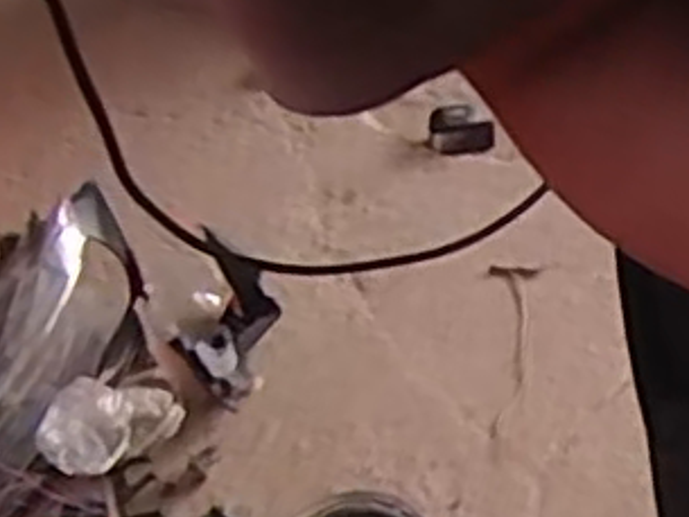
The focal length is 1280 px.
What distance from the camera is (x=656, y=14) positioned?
14.85 inches

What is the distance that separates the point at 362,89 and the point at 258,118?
1.571m

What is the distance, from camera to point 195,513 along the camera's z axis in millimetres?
1402

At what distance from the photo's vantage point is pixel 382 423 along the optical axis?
4.836ft

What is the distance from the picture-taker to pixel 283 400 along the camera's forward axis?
149.8 centimetres

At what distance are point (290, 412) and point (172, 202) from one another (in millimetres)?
401

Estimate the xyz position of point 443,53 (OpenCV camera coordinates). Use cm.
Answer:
(2.7, -5.5, 34.7)

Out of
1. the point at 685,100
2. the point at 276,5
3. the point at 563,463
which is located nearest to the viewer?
the point at 276,5

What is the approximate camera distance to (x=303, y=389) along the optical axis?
151.3 cm

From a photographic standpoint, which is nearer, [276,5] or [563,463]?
[276,5]

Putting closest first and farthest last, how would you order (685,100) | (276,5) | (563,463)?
1. (276,5)
2. (685,100)
3. (563,463)

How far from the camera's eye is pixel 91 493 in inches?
55.13

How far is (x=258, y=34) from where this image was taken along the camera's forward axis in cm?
33.6

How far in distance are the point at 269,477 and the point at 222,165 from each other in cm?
55.8

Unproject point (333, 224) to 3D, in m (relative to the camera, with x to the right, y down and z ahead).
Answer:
(-0.013, -0.045, 1.733)

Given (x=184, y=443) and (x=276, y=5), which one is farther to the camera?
(x=184, y=443)

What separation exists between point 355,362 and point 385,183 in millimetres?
319

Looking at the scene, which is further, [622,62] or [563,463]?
[563,463]

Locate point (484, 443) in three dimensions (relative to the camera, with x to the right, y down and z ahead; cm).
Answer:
(16.0, 21.1, 144.4)

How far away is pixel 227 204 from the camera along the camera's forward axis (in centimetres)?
175.7

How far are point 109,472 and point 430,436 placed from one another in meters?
0.357

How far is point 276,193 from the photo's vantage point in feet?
5.894

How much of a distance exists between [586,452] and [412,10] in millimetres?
1124
